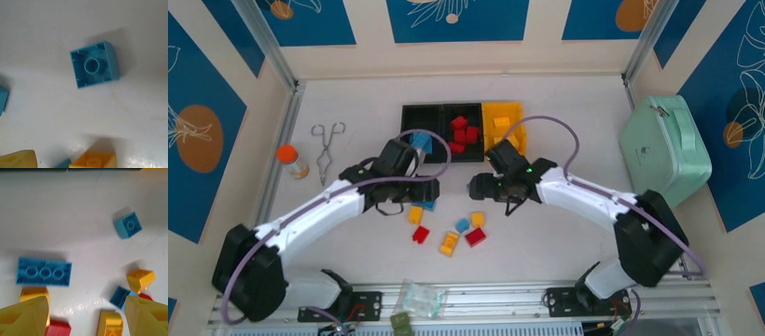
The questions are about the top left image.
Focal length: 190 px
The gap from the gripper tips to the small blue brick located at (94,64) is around 8.4 cm.
